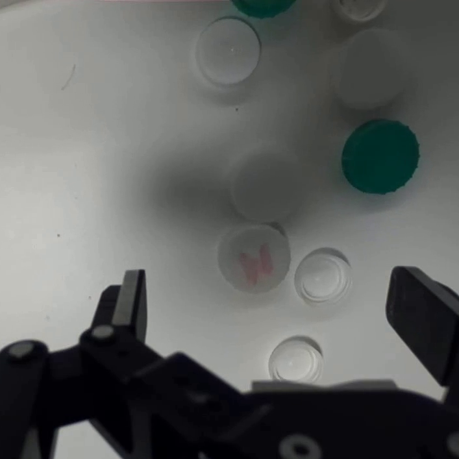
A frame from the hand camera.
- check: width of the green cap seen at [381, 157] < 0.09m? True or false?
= True
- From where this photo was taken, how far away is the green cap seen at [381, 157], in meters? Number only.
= 0.238
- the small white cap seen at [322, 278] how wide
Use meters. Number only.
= 0.033
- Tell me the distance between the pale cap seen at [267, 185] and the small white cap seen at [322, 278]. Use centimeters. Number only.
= 6.5
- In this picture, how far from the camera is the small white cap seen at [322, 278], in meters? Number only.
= 0.257
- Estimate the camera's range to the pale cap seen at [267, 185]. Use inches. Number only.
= 9.5
